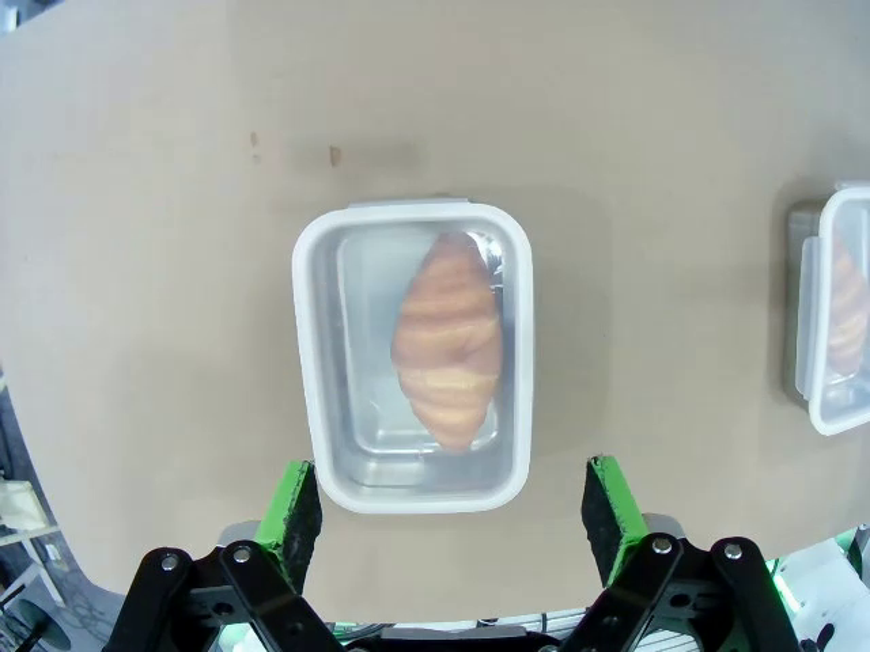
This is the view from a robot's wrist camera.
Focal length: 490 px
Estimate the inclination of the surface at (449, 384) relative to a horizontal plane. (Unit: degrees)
7 deg
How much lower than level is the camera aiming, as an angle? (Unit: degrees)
75 deg
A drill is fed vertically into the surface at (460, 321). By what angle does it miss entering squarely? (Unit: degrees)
20 deg
